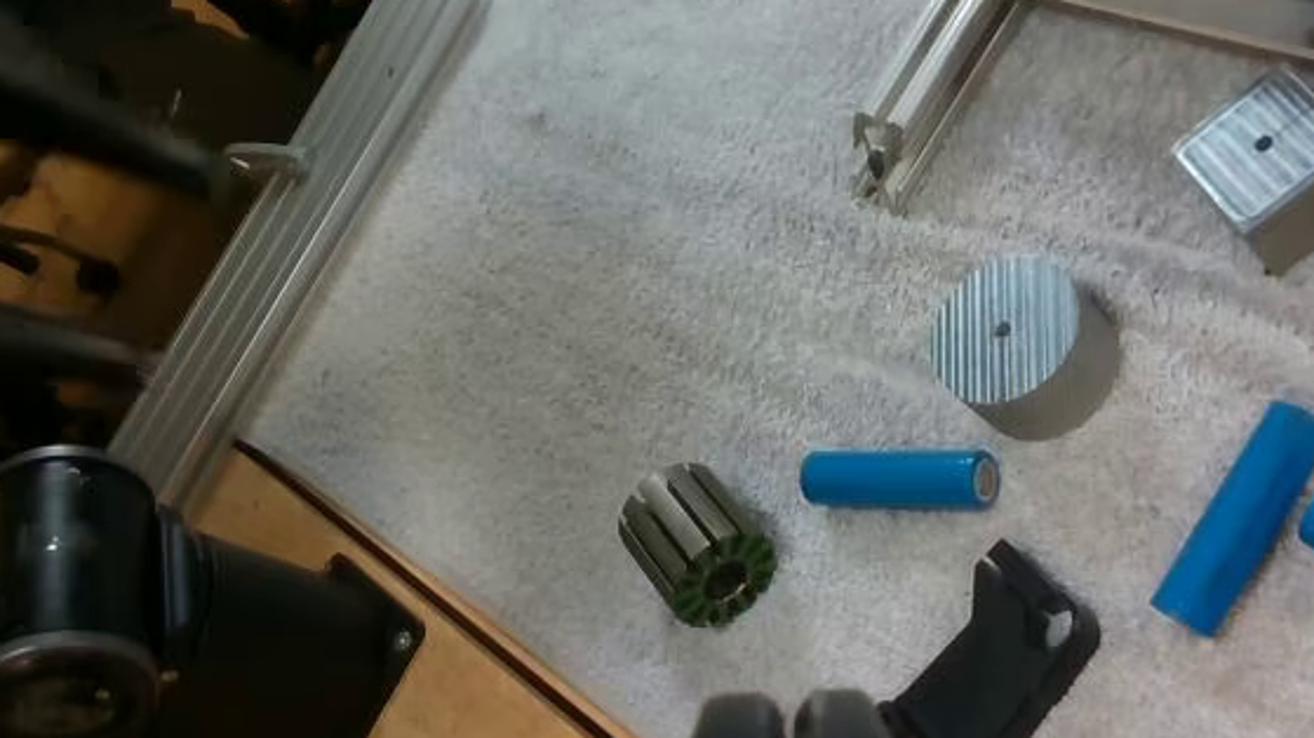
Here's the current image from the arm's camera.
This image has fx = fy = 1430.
If the black bracket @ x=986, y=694 and the metal fixture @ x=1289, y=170 swapped places, on which side of the black bracket would the metal fixture then be in the image, left or right?
left
Suppose the robot picks up the black bracket, then the metal fixture. Which way does its hand move between the picks, left or right?
right
If this photo were flipped upside down, would the black bracket appear below the metal fixture?
no
